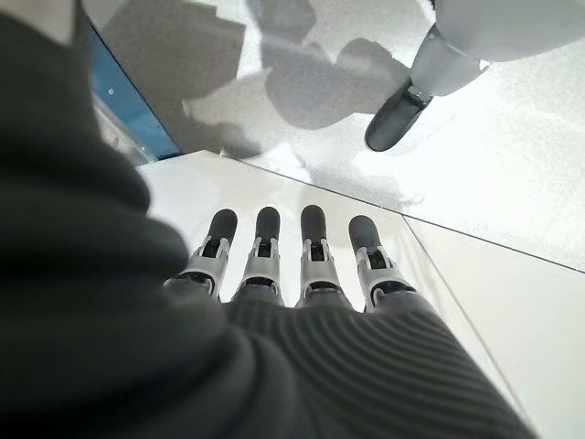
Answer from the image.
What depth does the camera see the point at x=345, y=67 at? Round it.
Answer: 52 cm
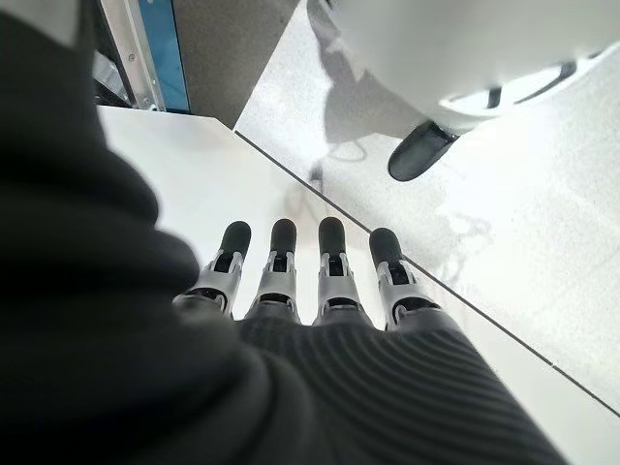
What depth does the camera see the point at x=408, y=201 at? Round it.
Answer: 56 cm
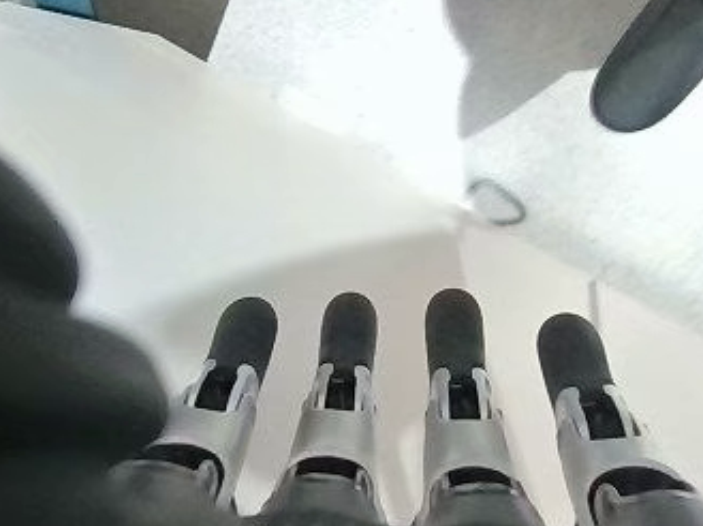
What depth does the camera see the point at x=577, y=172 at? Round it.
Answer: 55 cm
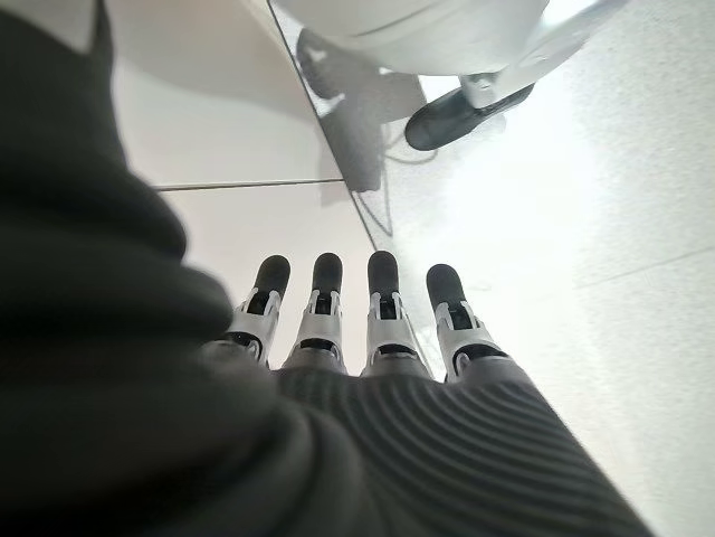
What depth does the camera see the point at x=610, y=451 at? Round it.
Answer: 57 cm
